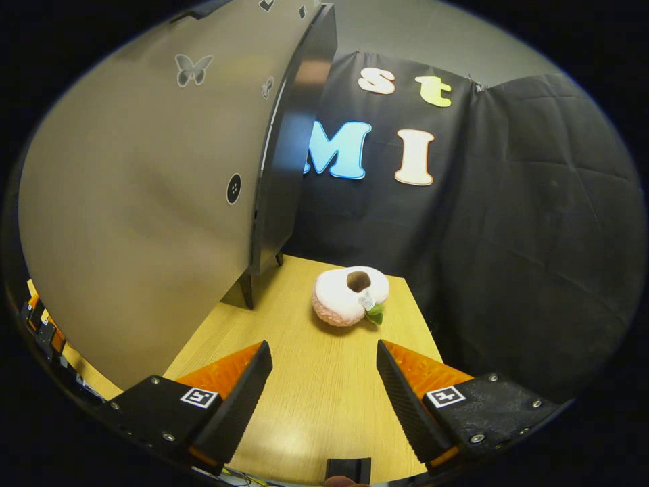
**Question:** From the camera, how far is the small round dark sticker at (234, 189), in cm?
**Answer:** Somewhere near 26.0 cm.

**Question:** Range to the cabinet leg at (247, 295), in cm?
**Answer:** The camera is 44.5 cm from the cabinet leg at (247, 295).

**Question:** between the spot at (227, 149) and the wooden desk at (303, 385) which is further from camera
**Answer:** It would be the wooden desk at (303, 385).

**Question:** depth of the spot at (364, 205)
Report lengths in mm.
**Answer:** I'd estimate 806 mm.

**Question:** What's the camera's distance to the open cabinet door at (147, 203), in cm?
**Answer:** 11.5 cm from the camera.

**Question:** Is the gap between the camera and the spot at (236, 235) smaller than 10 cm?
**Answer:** No.

